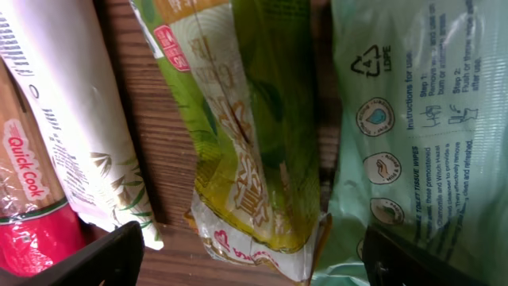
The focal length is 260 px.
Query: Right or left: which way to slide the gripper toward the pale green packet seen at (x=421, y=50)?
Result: Right, as far as I can tell.
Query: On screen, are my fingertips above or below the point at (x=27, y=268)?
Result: The fingertips appear above the point at (x=27, y=268) in the photo.
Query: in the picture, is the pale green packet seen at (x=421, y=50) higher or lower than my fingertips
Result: The pale green packet seen at (x=421, y=50) is higher in the picture.
